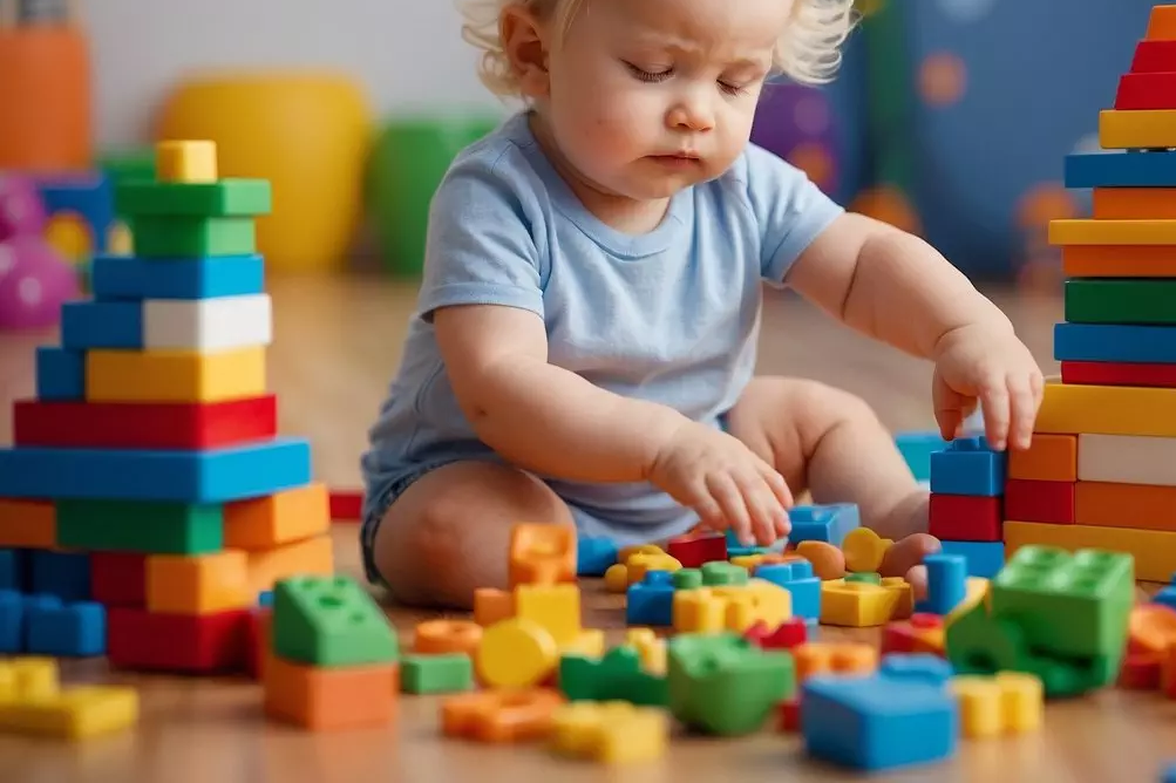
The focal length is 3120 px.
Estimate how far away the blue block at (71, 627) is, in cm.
119.0
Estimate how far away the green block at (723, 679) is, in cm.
108.5
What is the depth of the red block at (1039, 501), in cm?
134.4
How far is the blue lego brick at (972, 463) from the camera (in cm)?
134.5
